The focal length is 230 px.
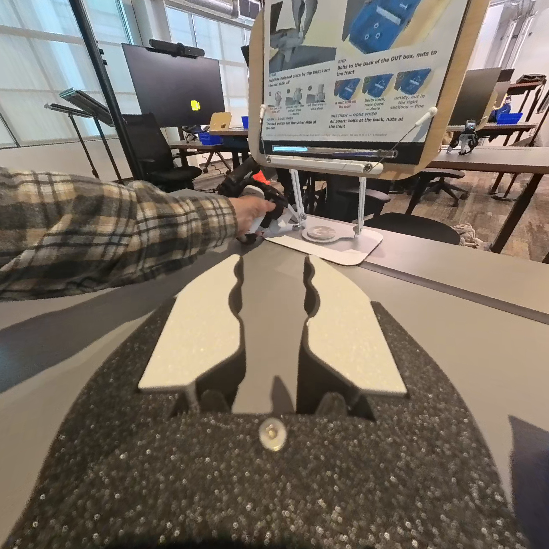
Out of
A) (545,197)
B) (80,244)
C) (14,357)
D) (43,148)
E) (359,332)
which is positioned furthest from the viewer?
(43,148)

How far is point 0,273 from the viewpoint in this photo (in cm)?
20.8

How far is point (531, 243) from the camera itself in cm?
191.8

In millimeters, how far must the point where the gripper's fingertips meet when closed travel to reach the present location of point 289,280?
237

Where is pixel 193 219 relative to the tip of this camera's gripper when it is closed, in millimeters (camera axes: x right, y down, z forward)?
(-117, -70, 188)

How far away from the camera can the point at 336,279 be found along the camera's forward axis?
106 millimetres

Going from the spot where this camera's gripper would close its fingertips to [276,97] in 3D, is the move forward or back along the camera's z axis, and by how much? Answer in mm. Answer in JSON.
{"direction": "forward", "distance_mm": 260}

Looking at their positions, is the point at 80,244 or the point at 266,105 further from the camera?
the point at 266,105

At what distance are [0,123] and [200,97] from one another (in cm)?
286.9

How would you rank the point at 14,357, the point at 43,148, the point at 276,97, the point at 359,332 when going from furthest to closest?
the point at 43,148
the point at 276,97
the point at 14,357
the point at 359,332

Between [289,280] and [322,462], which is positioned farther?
[289,280]

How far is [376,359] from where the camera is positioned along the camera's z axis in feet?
0.229

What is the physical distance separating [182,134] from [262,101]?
181.13 inches

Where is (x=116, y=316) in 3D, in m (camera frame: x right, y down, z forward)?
(-0.223, 0.059, 0.326)

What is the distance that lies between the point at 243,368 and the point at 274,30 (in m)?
0.516

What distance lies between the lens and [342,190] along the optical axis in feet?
3.266

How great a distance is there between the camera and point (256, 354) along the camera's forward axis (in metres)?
0.264

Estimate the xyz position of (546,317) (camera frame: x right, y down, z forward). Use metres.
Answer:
(0.341, 0.054, 0.289)

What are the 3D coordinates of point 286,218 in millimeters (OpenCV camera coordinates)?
(27, -121, 500)

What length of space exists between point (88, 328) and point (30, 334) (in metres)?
0.071

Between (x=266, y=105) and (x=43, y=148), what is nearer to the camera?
(x=266, y=105)

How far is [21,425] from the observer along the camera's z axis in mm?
211

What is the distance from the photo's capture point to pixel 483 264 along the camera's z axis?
15.49 inches

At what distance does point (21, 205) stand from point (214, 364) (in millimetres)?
277

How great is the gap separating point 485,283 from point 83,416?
0.474m

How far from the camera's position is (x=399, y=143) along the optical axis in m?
0.314

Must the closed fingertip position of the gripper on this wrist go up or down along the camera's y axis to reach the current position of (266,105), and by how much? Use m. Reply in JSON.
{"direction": "up", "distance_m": 0.298}
